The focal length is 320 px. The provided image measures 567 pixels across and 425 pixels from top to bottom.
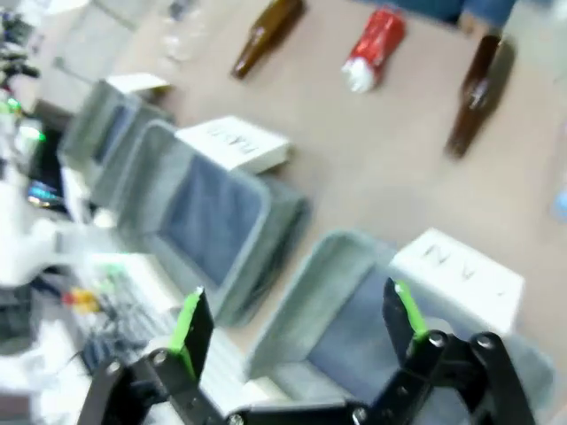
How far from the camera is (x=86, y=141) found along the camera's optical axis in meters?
0.69

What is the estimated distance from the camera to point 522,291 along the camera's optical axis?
0.969 ft

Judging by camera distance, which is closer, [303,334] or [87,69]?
[303,334]

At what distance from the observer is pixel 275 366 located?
39.4 cm

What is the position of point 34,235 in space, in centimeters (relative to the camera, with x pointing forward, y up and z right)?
(59.8, -3.9, -58.6)

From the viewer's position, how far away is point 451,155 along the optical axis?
1.107ft

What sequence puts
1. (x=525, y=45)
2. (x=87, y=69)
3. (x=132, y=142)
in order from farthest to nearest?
(x=87, y=69)
(x=132, y=142)
(x=525, y=45)

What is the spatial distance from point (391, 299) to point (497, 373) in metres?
0.06

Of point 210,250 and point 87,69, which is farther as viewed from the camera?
point 87,69

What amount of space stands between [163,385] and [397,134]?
0.40 metres

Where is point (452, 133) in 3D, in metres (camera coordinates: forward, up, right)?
(0.335, 0.100, 0.197)

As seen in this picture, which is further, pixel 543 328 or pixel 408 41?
pixel 408 41

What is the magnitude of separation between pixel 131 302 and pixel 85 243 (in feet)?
0.65

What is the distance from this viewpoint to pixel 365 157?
41.3 cm

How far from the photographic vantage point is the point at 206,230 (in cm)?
51.4

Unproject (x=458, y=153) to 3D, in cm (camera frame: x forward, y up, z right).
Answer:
(32.9, 7.5, 20.1)

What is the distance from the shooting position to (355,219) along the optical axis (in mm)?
407

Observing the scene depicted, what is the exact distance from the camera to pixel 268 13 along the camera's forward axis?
0.47 meters

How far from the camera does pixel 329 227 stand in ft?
1.39

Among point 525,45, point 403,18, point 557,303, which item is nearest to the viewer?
point 557,303

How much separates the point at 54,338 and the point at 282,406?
42.44 inches

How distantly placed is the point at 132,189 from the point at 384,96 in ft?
1.43

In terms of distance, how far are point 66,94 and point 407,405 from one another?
294.5 cm
